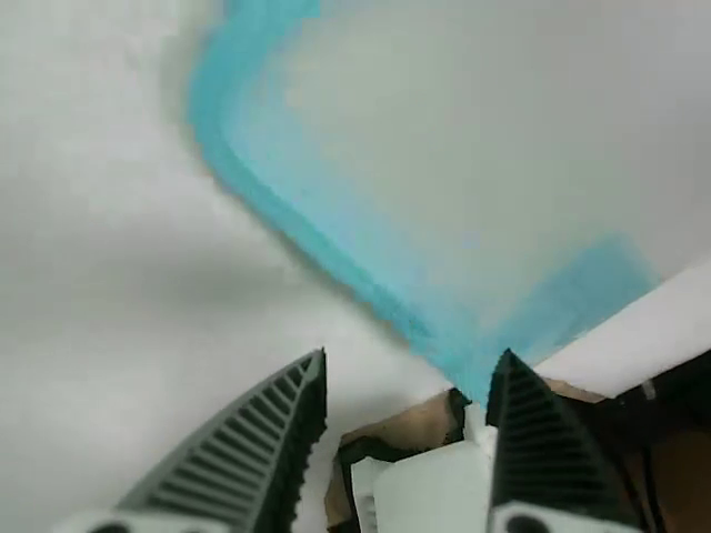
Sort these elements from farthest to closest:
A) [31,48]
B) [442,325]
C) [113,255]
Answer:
[442,325]
[113,255]
[31,48]

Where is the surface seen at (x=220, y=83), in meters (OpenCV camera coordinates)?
(-0.035, -0.048, 0.130)

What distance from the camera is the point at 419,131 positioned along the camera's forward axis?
141 millimetres

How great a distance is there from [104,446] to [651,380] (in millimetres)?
220

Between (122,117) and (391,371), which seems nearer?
(122,117)

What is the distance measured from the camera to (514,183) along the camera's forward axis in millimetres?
153

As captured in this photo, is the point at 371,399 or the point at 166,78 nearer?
the point at 166,78

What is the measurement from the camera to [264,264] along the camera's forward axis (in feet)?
0.519

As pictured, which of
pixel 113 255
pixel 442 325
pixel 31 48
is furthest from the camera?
pixel 442 325

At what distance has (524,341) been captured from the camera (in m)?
0.190

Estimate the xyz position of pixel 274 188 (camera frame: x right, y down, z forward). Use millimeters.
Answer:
(-24, -24, 147)

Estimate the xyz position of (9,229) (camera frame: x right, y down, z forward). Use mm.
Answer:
(-96, -11, 139)

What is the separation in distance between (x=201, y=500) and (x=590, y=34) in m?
0.139

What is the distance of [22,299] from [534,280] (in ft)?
0.539

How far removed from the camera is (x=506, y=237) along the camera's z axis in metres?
0.163

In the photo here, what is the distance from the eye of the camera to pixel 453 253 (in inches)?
6.49

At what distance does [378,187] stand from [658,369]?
14.4 cm

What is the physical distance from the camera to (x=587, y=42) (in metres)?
0.131

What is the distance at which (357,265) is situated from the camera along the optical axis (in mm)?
164

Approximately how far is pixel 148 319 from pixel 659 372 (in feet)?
0.646

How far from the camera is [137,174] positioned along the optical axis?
0.135 m

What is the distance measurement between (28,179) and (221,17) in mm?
66
